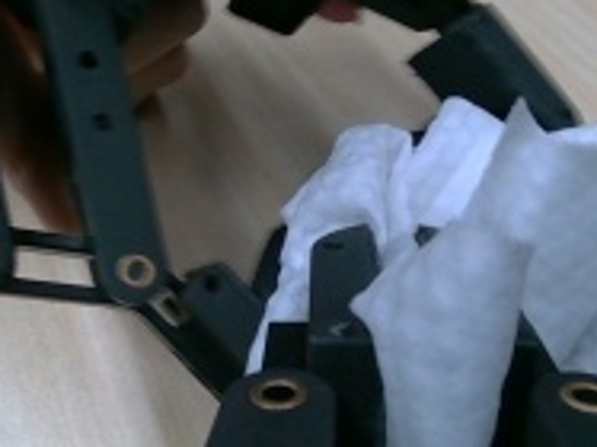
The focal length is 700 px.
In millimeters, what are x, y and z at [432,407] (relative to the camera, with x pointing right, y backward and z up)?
(13, -68, -18)

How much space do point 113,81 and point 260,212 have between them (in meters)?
0.074

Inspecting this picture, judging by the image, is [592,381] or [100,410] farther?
[100,410]

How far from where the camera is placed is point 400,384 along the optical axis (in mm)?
71

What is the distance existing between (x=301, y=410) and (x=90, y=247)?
2.16 inches

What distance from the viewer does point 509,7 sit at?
0.740 feet

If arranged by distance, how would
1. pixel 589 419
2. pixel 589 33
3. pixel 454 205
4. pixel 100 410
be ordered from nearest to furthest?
pixel 589 419, pixel 454 205, pixel 100 410, pixel 589 33

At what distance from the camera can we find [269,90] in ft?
0.685

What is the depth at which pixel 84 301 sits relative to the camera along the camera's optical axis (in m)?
0.110

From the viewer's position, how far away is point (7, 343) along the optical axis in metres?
0.161

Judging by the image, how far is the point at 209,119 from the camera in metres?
0.203

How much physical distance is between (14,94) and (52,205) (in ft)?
0.066

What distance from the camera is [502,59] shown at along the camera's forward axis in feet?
0.464

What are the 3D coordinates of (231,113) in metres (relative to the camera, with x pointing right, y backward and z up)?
(-0.019, -0.203, 0.032)

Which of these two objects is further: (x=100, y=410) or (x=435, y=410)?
(x=100, y=410)

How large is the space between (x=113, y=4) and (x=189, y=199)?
0.075 m

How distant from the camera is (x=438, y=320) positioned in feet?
0.219
